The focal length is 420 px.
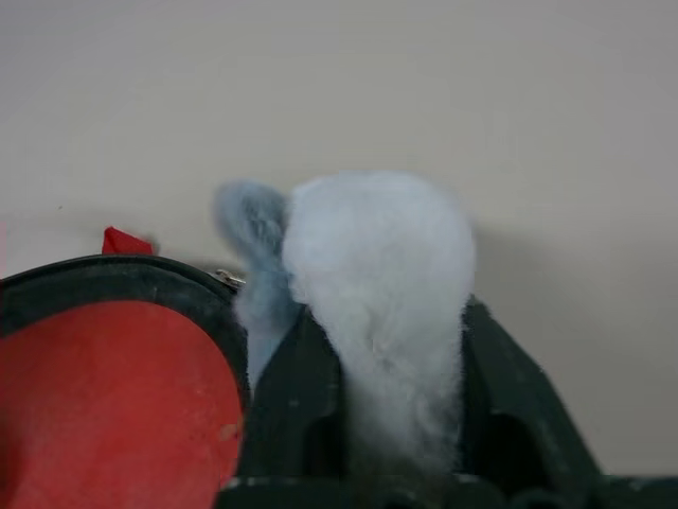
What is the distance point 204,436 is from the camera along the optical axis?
126 mm

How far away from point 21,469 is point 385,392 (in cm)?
14.9

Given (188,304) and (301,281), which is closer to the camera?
(301,281)

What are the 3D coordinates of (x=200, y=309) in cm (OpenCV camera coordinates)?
(-4.3, 1.8, 13.7)

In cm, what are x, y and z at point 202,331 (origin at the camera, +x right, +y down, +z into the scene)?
(-4.3, 2.5, 13.6)

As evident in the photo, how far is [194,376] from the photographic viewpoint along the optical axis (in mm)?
132

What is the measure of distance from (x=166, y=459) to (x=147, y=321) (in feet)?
0.145

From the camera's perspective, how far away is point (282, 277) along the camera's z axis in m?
0.078

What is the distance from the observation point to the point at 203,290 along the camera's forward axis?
5.40 inches

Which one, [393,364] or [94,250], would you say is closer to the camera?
[393,364]

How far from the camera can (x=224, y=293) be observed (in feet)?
0.440

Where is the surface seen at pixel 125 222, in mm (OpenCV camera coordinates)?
(-88, -14, 177)

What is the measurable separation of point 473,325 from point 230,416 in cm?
8.6

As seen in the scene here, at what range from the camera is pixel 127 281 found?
5.74 inches

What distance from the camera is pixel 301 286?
0.072 metres

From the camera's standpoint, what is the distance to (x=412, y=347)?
0.065m

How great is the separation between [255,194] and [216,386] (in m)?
0.068

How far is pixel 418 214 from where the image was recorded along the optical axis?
0.234 feet

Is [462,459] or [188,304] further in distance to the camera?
[188,304]
